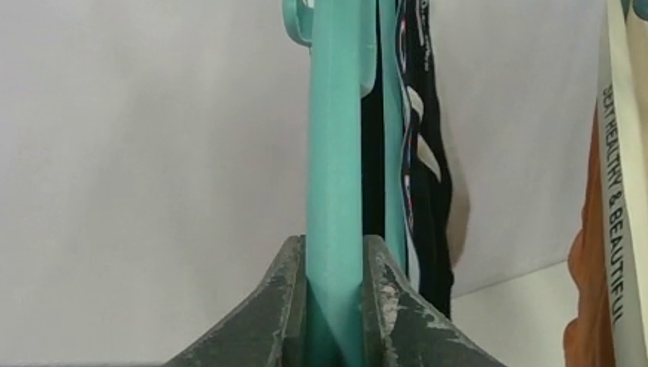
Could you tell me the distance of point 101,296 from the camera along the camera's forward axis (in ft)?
1.81

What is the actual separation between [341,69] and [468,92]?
1.379ft

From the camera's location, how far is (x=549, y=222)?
0.65 metres

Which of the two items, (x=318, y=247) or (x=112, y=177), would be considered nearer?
(x=318, y=247)

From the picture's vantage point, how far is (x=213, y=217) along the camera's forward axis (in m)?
0.53

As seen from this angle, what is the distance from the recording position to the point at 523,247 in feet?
2.17

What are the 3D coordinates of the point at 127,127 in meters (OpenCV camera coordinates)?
(-0.142, -0.041, 0.468)

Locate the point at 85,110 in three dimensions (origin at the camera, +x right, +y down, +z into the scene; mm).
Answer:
(-166, -51, 453)

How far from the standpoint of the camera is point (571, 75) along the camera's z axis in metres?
0.55

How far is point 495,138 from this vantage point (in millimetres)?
564

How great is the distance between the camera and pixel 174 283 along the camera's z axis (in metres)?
0.56

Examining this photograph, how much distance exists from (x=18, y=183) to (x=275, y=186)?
19.2cm

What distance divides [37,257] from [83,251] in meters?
0.04

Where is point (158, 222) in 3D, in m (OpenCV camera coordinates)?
(-0.133, 0.031, 0.523)

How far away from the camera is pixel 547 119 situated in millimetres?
568

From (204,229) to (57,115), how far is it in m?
0.15

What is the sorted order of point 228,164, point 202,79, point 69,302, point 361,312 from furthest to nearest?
point 69,302 > point 228,164 > point 202,79 > point 361,312

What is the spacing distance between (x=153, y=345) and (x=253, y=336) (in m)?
0.55

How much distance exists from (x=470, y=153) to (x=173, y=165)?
255mm

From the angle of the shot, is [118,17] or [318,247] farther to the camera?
[118,17]

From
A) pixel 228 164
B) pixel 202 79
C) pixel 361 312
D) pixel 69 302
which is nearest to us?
pixel 361 312

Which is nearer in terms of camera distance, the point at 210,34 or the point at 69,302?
the point at 210,34

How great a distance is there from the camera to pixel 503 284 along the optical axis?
0.69 meters
